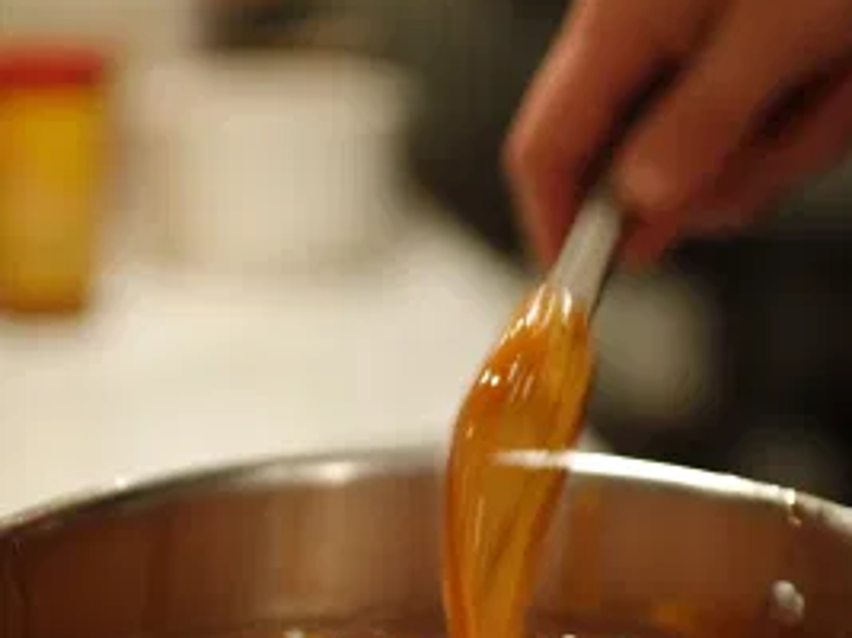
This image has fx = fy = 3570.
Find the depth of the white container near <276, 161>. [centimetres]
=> Somewhere near 162.1 centimetres.
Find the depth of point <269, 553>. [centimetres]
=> Somewhere near 99.0 centimetres.
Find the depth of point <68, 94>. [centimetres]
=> Somewhere near 157.6 centimetres.
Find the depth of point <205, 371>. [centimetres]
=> Somewhere near 147.9 centimetres.
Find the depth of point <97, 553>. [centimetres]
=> Somewhere near 95.1 centimetres.
